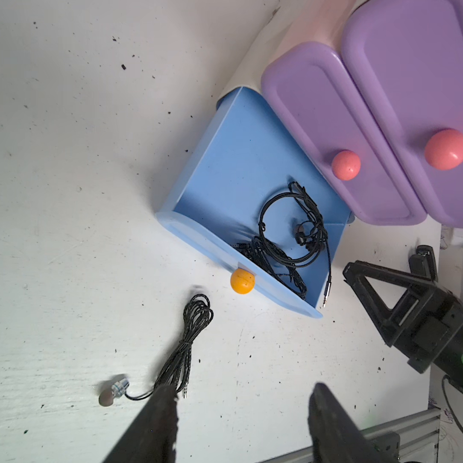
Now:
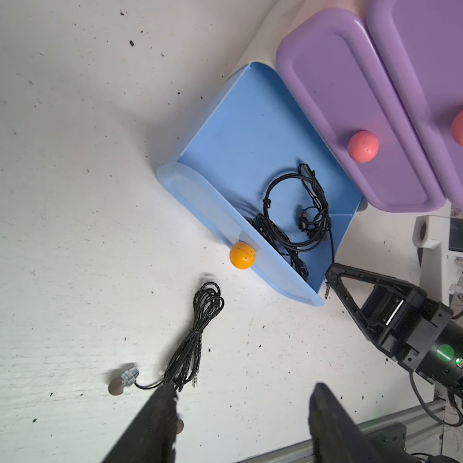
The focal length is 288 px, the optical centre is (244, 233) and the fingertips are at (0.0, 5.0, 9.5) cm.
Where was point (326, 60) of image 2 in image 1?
[307, 87]
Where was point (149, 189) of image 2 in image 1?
[140, 205]
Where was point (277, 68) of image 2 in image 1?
[263, 93]
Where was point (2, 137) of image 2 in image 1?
out of view
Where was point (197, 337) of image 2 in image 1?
[187, 348]
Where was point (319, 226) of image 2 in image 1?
[316, 238]
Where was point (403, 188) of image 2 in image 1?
[387, 203]
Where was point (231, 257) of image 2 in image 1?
[231, 283]
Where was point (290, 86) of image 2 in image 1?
[276, 110]
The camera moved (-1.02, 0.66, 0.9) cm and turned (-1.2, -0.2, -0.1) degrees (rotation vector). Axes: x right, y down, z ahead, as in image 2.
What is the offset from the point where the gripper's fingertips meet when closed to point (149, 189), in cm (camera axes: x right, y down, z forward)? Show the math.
Same point in image 1: (140, 205)
Lens distortion: small, but non-square pixels can throw off triangulation
Depth ≈ 24.7 cm
Right of the camera ≈ -8.2 cm
Down from the camera ≈ -3.6 cm
Offset = (right, down, depth) - fingertips = (-8.2, -3.6, 24.7) - (0.0, 5.0, 9.5) = (-8.2, -8.6, 15.2) cm
Between the fingers? no
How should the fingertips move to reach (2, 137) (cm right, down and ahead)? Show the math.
Same point in image 1: out of view, so can't triangulate
Depth ≈ 18.9 cm
Right of the camera ≈ -15.9 cm
Down from the camera ≈ -5.9 cm
Offset = (right, down, depth) - fingertips = (-15.9, -5.9, 18.9) - (0.0, 5.0, 9.5) = (-15.9, -10.9, 9.4) cm
Between the fingers? no
